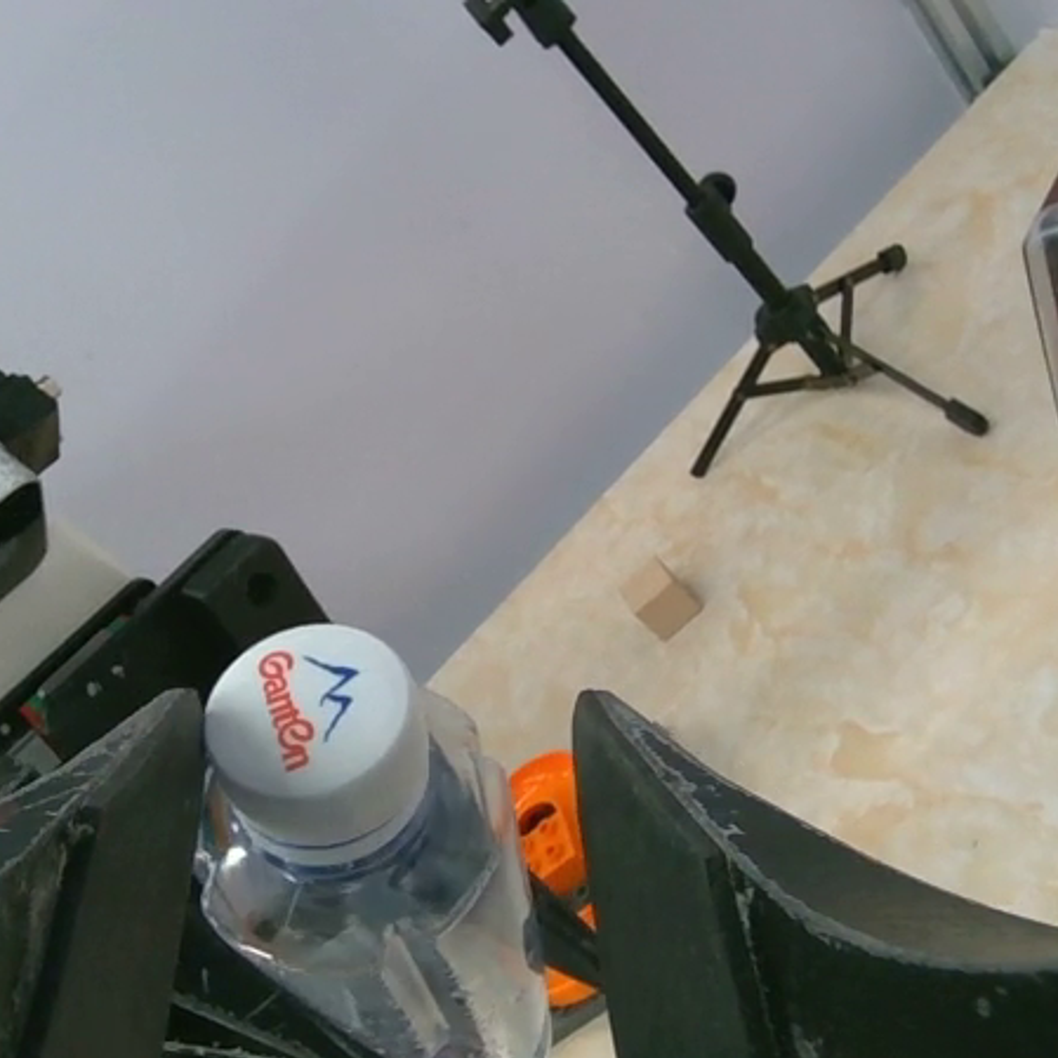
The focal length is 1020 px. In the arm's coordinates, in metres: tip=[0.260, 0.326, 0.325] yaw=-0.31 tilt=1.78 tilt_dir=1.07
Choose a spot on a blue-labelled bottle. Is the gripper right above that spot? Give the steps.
Blue-labelled bottle: at (364, 894)
Going straight down, the gripper lands at: (390, 712)
Offset right in the image ≈ -0.022 m
Offset up in the image ≈ -0.011 m
Image right, in the arm's axes = (cos(yaw), sin(yaw)) = (cos(-0.31), sin(-0.31)) = (0.952, -0.305)
Image up, in the arm's axes = (-sin(yaw), cos(yaw)) = (0.305, 0.952)
Move = offset right * image right + offset up * image up = -0.022 * (0.952, -0.305) + (-0.011) * (0.305, 0.952) = (-0.024, -0.004) m
New position = tip + move = (0.260, 0.326) + (-0.024, -0.004) = (0.236, 0.322) m
Length of the move = sqrt((-0.024)^2 + (-0.004)^2) = 0.024 m
Lined up (within 0.02 m)? 0.024 >= 0.02, so no
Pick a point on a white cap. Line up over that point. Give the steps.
White cap: at (316, 731)
Going straight down, the gripper lands at: (390, 712)
Offset right in the image ≈ -0.006 m
Offset up in the image ≈ -0.006 m
Image right, in the arm's axes = (cos(yaw), sin(yaw)) = (cos(-0.31), sin(-0.31)) = (0.952, -0.305)
Image up, in the arm's axes = (-sin(yaw), cos(yaw)) = (0.305, 0.952)
Move = offset right * image right + offset up * image up = -0.006 * (0.952, -0.305) + (-0.006) * (0.305, 0.952) = (-0.008, -0.004) m
New position = tip + move = (0.260, 0.326) + (-0.008, -0.004) = (0.252, 0.322) m
Length of the move = sqrt((-0.008)^2 + (-0.004)^2) = 0.009 m
Lined up before moving (within 0.02 m)? 0.009 < 0.02, so yes
